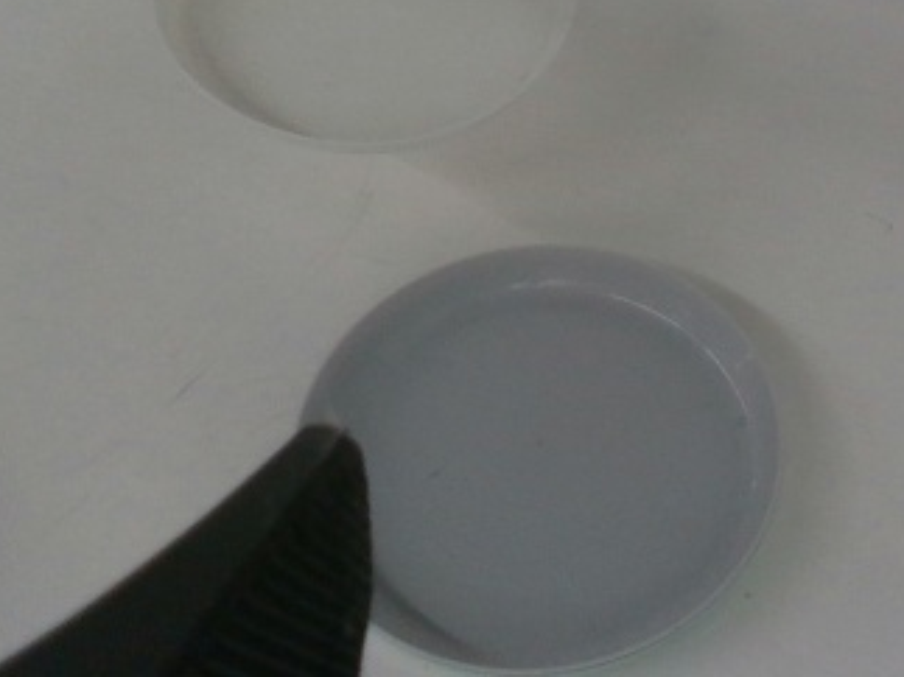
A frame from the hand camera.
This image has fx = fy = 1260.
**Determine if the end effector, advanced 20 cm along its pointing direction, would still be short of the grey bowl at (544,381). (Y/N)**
Y

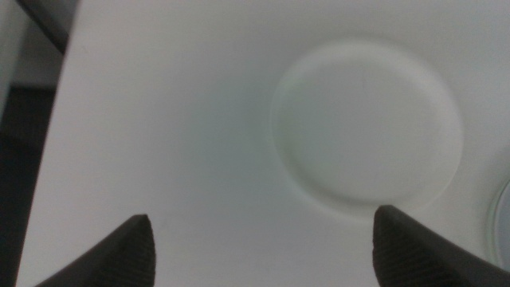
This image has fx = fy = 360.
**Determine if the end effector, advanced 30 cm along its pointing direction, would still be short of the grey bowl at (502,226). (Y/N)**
N

